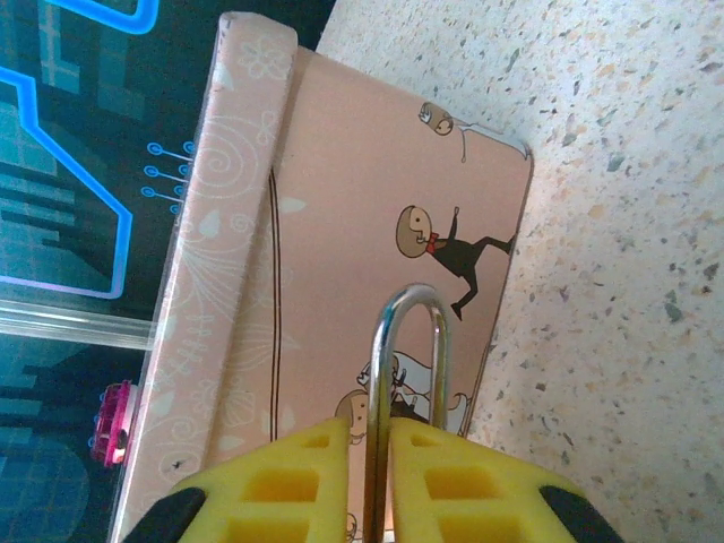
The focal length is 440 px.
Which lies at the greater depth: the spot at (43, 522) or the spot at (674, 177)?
The spot at (43, 522).
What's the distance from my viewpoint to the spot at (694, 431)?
3.0 in.
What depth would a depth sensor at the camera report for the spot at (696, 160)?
3.3 in.
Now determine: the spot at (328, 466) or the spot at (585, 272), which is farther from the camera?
The spot at (585, 272).
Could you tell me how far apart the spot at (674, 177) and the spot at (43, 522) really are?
32.1 in.
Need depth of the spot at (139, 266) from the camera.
27.3 in.
